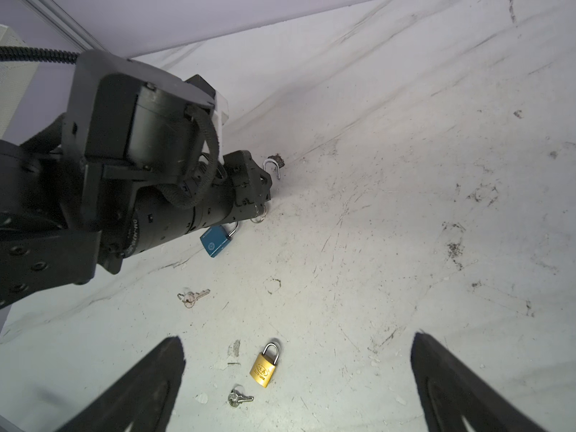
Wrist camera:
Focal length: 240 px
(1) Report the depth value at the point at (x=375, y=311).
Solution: about 26.9 cm
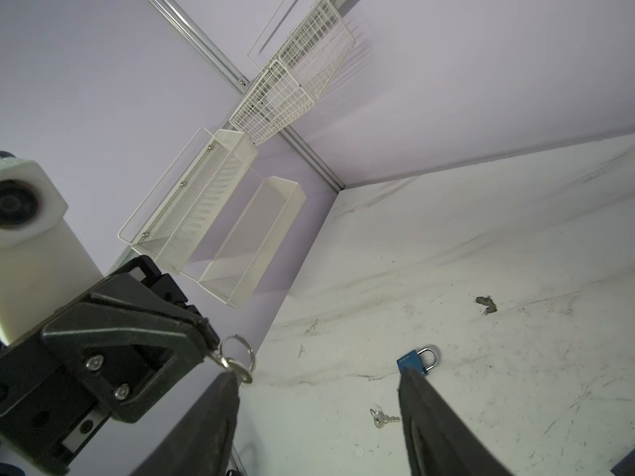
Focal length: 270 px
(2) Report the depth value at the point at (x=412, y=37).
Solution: about 43.6 cm
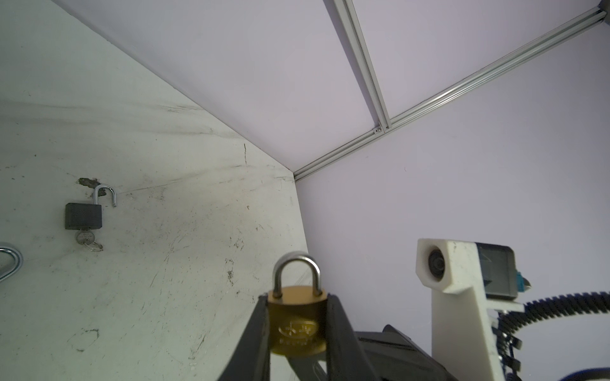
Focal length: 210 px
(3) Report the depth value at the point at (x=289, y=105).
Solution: about 62.2 cm
